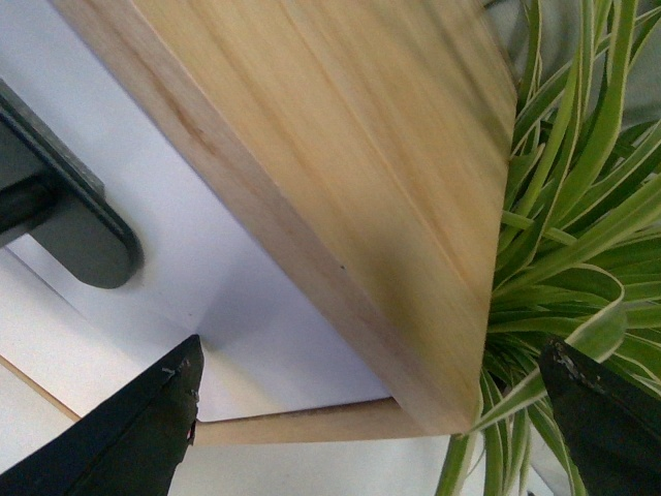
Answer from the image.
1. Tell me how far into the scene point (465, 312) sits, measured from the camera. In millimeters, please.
~93 millimeters
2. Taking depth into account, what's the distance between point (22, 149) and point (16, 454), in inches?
~7.2 inches
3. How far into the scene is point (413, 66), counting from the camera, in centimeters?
~12.2 centimeters
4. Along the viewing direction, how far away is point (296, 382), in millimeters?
~94 millimeters
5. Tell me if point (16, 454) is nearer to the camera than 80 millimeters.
no
